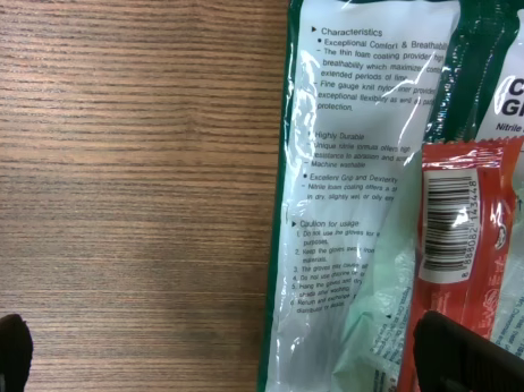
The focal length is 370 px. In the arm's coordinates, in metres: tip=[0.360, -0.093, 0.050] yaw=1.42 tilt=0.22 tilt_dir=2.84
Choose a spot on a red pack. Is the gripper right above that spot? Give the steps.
Red pack: pixel (467, 169)
Spot straight below the gripper: (216, 251)
Error right in the picture ~ 0.068 m
Error up in the picture ~ 0.042 m
Picture right, in the arm's axes = (cos(yaw), sin(yaw)) = (cos(1.42), sin(1.42)) = (0.150, 0.989)
Picture up, in the arm's axes = (-sin(yaw), cos(yaw)) = (-0.989, 0.150)
Move = error right * picture right + error up * picture up = 0.068 * (0.150, 0.989) + 0.042 * (-0.989, 0.150) = (-0.031, 0.074) m
Goal = tip + move = (0.360, -0.093) + (-0.031, 0.074) = (0.329, -0.019) m
Length of the move = sqrt((-0.031)**2 + 0.074**2) = 0.080 m
Lined up (within 0.02 m)? 0.080 >= 0.02, so no
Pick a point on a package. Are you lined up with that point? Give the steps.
Package: pixel (364, 61)
Spot straight below the gripper: (216, 251)
Error right in the picture ~ 0.049 m
Error up in the picture ~ 0.074 m
Picture right, in the arm's axes = (cos(yaw), sin(yaw)) = (cos(1.42), sin(1.42)) = (0.150, 0.989)
Picture up, in the arm's axes = (-sin(yaw), cos(yaw)) = (-0.989, 0.150)
Move = error right * picture right + error up * picture up = 0.049 * (0.150, 0.989) + 0.074 * (-0.989, 0.150) = (-0.066, 0.060) m
Goal = tip + move = (0.360, -0.093) + (-0.066, 0.060) = (0.294, -0.033) m
Length of the move = sqrt((-0.066)**2 + 0.060**2) = 0.089 m
Lined up (within 0.02 m)? 0.089 >= 0.02, so no
